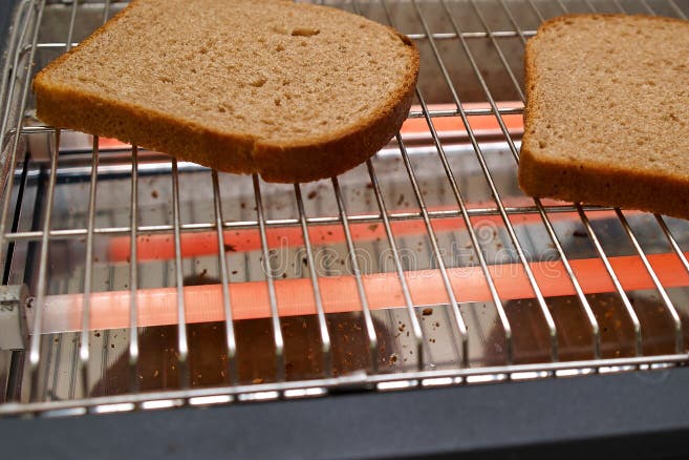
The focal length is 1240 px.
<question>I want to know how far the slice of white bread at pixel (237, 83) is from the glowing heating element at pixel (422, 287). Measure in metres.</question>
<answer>0.09</answer>
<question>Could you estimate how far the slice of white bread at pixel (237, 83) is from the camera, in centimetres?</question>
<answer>41</answer>
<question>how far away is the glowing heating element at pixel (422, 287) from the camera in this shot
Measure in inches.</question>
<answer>15</answer>
